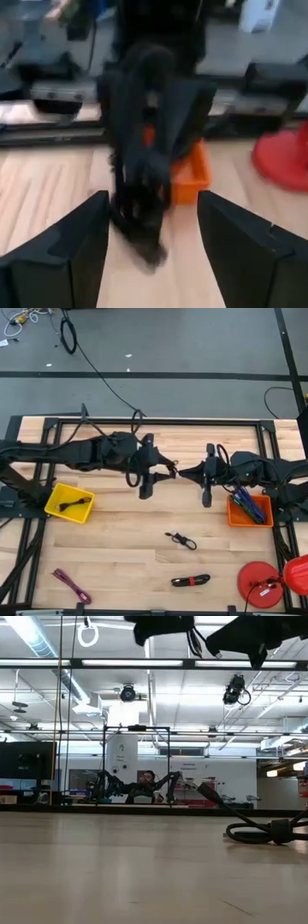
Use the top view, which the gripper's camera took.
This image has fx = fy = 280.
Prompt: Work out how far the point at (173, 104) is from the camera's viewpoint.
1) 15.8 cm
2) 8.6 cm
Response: 1) 15.8 cm

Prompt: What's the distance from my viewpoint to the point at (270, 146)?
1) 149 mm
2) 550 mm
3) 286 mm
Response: 2) 550 mm

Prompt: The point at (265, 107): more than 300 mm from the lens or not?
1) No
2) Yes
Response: 1) No

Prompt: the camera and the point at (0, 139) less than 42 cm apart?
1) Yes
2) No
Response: 2) No

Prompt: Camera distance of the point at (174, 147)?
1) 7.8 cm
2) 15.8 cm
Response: 2) 15.8 cm

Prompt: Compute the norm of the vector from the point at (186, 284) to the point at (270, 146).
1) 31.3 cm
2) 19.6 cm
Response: 1) 31.3 cm

